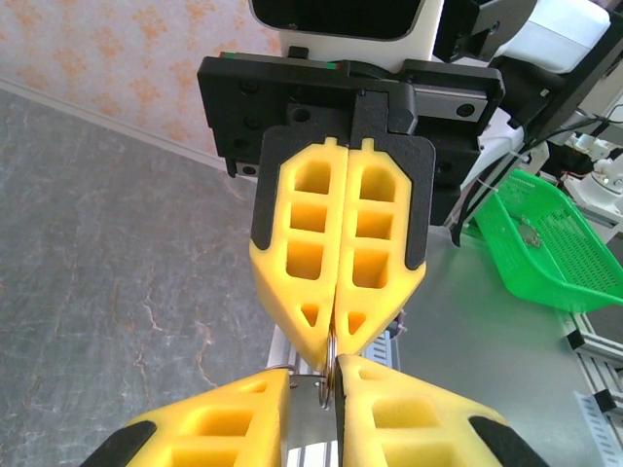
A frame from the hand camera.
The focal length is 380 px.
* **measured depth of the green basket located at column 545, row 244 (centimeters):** 91.4
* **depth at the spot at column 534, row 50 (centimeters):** 31.9
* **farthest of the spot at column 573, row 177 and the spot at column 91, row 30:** spot at column 573, row 177
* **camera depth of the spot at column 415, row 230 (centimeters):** 10.8
